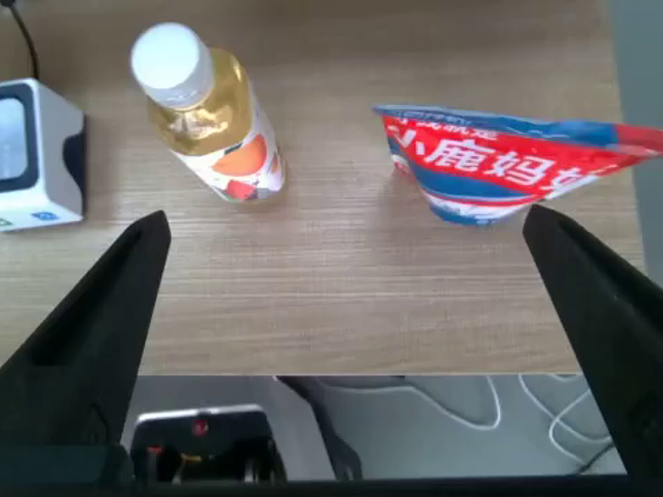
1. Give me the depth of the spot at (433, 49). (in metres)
0.42 metres
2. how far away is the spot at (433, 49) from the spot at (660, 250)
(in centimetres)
95 centimetres
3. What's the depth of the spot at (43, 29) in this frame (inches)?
18 inches
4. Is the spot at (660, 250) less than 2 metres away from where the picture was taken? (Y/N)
Y
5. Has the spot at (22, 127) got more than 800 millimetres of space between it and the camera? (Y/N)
N
